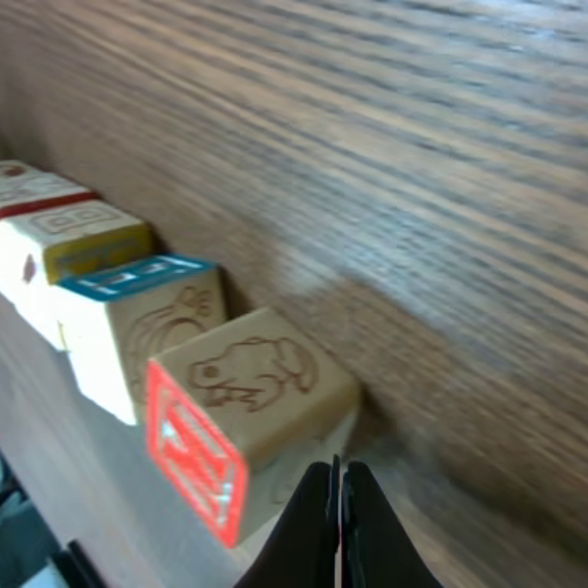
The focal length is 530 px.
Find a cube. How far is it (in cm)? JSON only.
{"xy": [252, 392], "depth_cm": 9.7}
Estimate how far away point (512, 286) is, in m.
0.078
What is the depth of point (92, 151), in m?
0.155
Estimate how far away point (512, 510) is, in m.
0.092
